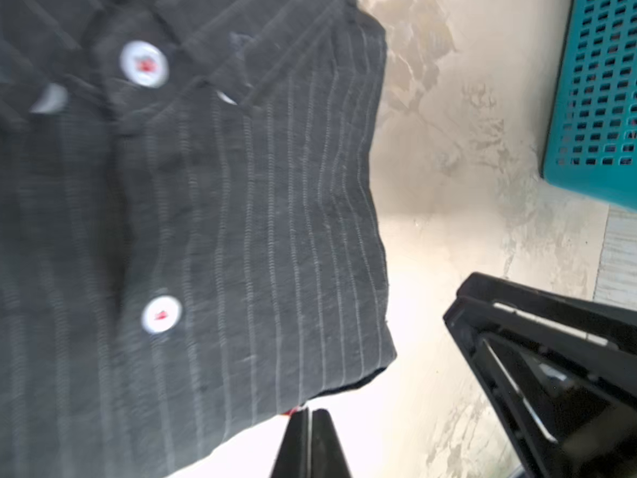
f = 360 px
Relative to the white button seen at (145, 66), is a leftward gripper move in the camera view a move toward or away from it?
Toward
If the camera wanted to lean toward the white button seen at (145, 66), which way would it lean, left or right?
Left
